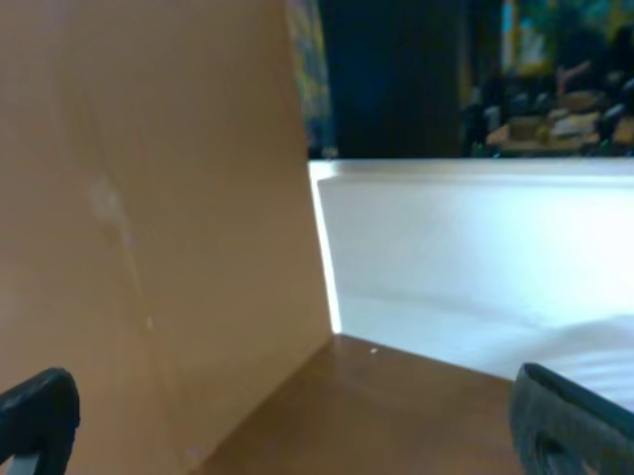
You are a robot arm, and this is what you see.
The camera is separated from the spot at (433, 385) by 79.1 cm.
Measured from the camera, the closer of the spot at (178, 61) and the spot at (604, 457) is the spot at (604, 457).
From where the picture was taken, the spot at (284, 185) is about 80.4 cm away.
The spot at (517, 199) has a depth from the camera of 67.2 cm.
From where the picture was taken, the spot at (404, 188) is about 77.5 cm away.
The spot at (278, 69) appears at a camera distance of 75.8 cm.
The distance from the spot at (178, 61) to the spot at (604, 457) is 63.7 cm.
